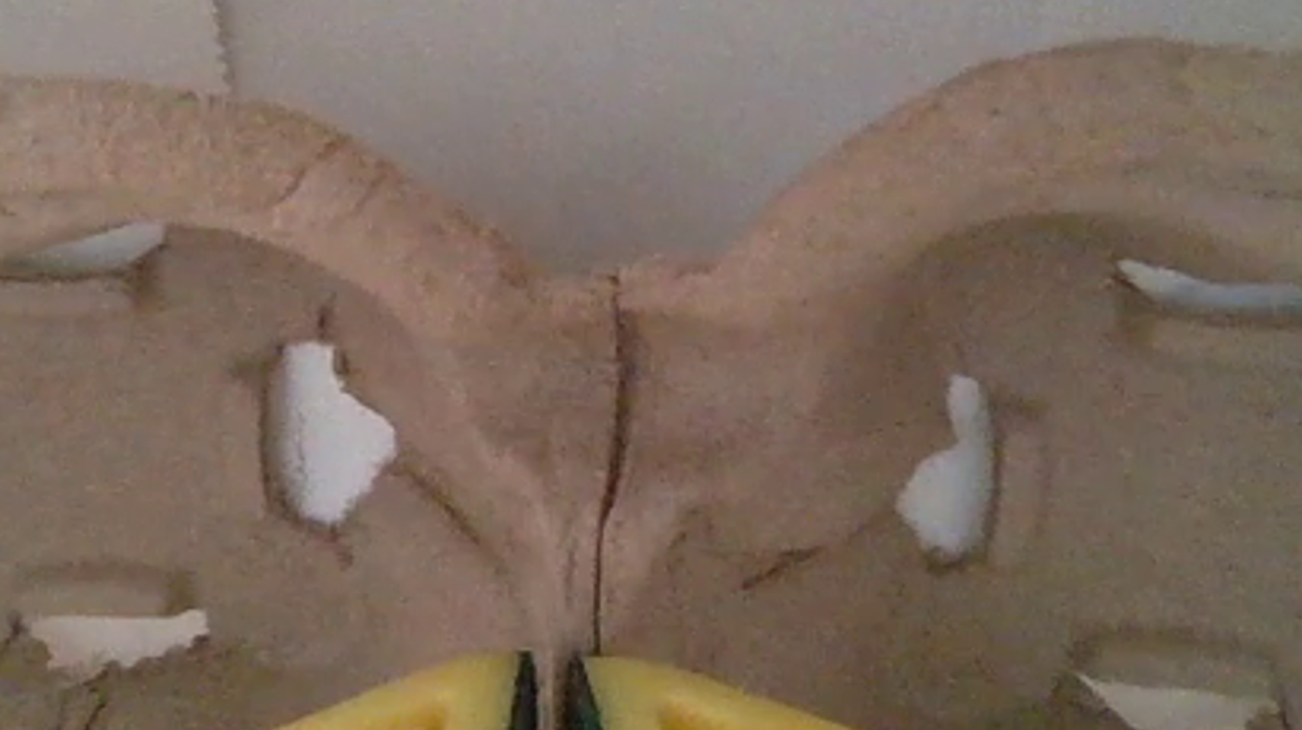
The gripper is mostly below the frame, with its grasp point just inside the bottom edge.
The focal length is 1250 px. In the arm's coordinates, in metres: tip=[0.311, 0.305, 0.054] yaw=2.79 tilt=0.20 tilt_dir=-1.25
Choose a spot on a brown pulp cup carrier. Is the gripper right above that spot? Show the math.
Brown pulp cup carrier: pixel (620, 420)
Where the gripper would land: (579, 616)
Offset right in the picture ≈ 0.003 m
Offset up in the picture ≈ 0.017 m
Picture right, in the arm's axes = (cos(yaw), sin(yaw)) = (cos(2.79), sin(2.79)) = (-0.939, 0.344)
Picture up, in the arm's axes = (-sin(yaw), cos(yaw)) = (-0.344, -0.939)
Move = offset right × picture right + offset up × picture up = 0.003 × (-0.939, 0.344) + 0.017 × (-0.344, -0.939) = (-0.009, -0.015) m
Goal = tip + move = (0.311, 0.305) + (-0.009, -0.015) = (0.302, 0.290) m
Length of the move = √((-0.009)² + (-0.015)²) = 0.017 m
Lined up (within 0.02 m)? 0.017 < 0.02, so yes
